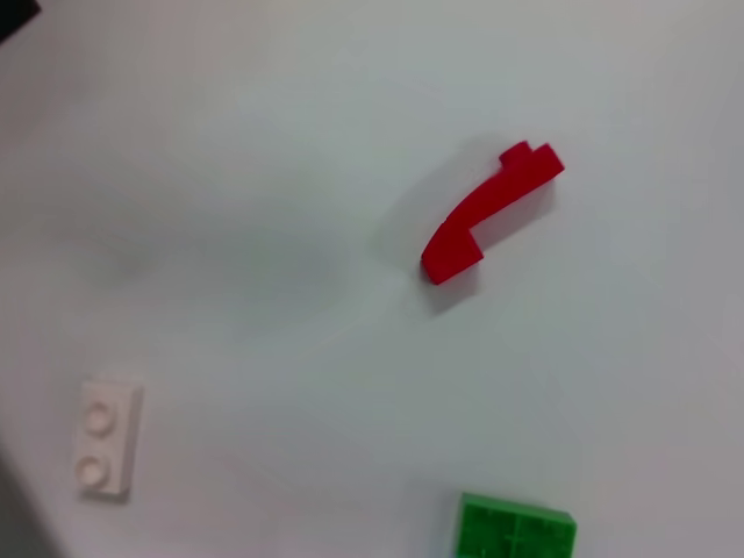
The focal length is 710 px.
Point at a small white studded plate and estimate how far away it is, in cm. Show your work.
Pixel: (106, 438)
Opposite edges: (100, 499), (113, 381)
Apparent span = sqrt((113 - 100)^2 + (499 - 381)^2) = 119 px
True span: about 3.8 cm
Depth = focal length * true span / apparent span = 710 * 3.8 / 119 = 22.7 cm
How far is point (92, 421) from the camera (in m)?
0.21
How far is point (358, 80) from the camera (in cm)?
20.9
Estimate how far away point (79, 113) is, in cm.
21.5
